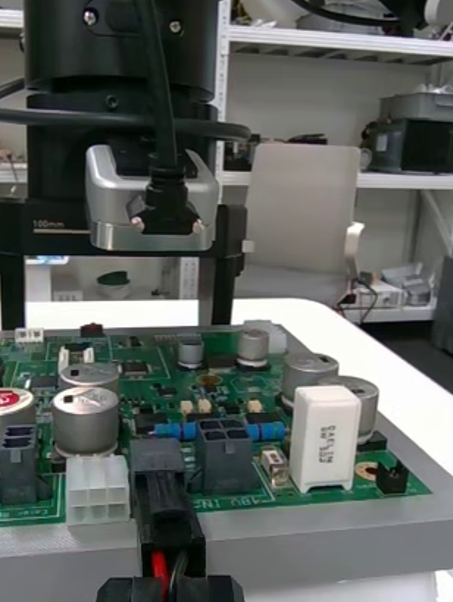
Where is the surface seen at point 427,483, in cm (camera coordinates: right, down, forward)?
(5.4, 4.9, 15.6)

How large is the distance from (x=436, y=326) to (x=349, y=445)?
3173mm

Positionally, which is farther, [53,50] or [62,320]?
[62,320]

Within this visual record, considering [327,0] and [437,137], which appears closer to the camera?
[327,0]

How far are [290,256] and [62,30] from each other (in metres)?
2.29

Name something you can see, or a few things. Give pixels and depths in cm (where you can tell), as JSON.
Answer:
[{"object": "red wire", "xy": [155, 571]}, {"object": "black plug", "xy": [171, 524], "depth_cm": 11.9}]

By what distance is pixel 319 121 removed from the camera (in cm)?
315.0

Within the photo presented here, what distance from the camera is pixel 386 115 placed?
3.18 meters

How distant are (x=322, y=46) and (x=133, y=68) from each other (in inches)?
105.56

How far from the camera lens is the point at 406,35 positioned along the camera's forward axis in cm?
278.6

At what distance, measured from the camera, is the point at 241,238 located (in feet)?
0.90

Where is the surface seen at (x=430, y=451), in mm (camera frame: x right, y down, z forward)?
(171, 128, 492)

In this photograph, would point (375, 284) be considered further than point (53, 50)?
Yes

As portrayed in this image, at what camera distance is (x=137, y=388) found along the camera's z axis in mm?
210

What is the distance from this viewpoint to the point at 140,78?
0.729ft

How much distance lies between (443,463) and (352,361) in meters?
0.23

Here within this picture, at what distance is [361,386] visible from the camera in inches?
6.96

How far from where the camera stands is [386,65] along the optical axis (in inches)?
124.22
